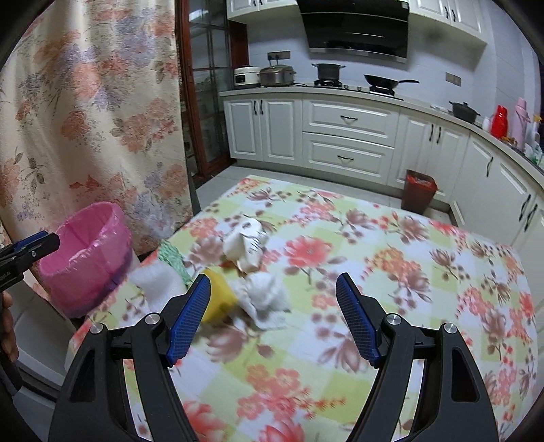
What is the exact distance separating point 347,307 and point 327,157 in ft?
5.396

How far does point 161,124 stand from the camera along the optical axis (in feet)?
1.697

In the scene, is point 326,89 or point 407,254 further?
point 326,89

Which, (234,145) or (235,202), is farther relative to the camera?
(234,145)

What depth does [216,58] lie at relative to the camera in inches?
61.27

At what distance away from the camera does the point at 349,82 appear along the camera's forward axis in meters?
1.520

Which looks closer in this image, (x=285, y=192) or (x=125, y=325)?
(x=125, y=325)

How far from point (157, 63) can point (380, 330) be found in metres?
0.727

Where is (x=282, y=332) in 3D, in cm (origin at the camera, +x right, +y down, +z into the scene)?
(1.0, 12.9, 22.9)

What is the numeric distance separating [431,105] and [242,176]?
194.1 cm

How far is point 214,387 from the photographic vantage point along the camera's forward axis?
0.174 meters

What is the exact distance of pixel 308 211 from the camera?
1.356 feet

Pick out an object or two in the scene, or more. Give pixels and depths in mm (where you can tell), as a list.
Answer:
- crushed white paper cup [245,243]: 293 mm
- green mesh sleeve [173,255]
- crumpled white tissue [267,294]: 238 mm
- yellow sponge [218,299]: 217 mm

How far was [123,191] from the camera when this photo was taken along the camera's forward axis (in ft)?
1.439

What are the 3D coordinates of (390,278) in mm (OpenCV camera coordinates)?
(176, 81, 274)

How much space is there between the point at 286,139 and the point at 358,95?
71.2 cm

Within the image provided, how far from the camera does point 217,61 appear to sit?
1.586 m

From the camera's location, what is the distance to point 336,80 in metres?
1.353
